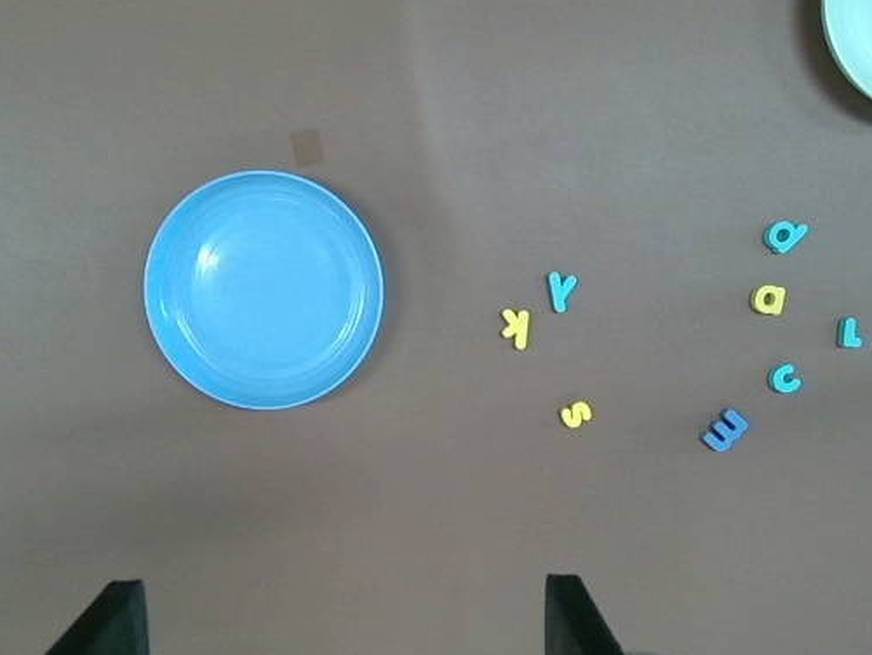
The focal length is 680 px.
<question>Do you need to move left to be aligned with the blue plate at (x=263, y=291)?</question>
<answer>yep</answer>
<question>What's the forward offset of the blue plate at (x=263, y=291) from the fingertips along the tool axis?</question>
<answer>I'd say 419mm.</answer>
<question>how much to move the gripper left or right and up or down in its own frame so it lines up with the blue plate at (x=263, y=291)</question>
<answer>The gripper should go 100mm left and 63mm up.</answer>
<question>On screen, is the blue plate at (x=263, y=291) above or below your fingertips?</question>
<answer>In the image, the blue plate at (x=263, y=291) is above the fingertips.</answer>
